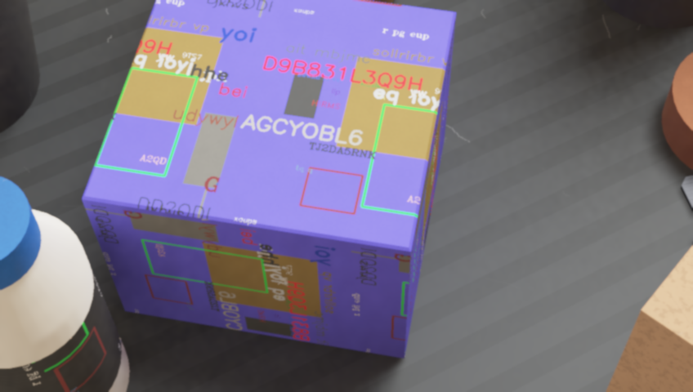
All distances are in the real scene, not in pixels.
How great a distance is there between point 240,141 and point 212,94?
2.1cm

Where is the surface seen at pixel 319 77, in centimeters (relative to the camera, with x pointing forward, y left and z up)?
(36.7, 0.8, 3.7)

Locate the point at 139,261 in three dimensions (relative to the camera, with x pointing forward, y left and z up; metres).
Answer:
(0.372, 0.066, -0.021)

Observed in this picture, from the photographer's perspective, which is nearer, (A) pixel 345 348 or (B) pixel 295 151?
(B) pixel 295 151

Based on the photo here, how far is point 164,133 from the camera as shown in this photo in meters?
0.36

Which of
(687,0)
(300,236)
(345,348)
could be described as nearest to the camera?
(300,236)

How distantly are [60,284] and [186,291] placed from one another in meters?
0.07

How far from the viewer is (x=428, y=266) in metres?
0.41

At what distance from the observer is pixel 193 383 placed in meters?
0.39

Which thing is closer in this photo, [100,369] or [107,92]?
[100,369]

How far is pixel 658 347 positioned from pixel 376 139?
0.493 ft

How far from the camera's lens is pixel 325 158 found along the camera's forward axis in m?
0.35

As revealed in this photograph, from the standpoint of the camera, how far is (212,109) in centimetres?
36.1

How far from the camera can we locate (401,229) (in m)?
0.34

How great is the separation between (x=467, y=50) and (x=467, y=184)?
0.07 meters

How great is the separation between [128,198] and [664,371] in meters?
0.18

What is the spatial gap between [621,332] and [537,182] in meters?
0.07

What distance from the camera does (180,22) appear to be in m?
0.38

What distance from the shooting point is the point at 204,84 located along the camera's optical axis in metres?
0.37

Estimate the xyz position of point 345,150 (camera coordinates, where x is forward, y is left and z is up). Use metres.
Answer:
(0.351, 0.000, 0.014)

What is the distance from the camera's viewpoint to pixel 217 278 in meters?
0.37

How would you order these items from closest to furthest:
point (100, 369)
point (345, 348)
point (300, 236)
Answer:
point (300, 236) → point (100, 369) → point (345, 348)
